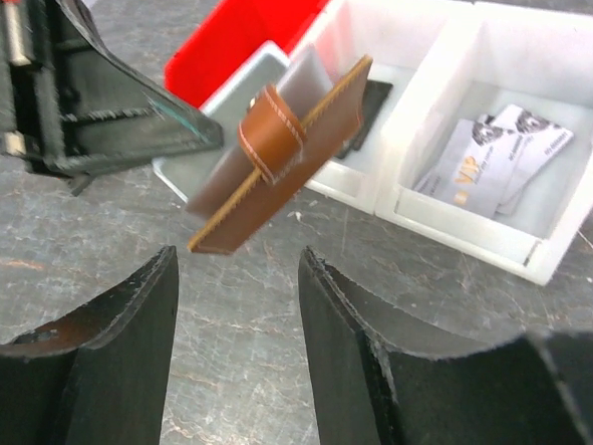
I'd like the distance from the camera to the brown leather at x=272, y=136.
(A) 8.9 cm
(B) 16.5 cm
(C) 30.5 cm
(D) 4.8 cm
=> B
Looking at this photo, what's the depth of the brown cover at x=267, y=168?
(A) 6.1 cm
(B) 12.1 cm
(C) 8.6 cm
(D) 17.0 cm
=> D
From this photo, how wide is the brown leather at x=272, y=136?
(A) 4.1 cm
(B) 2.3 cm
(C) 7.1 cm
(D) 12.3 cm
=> B
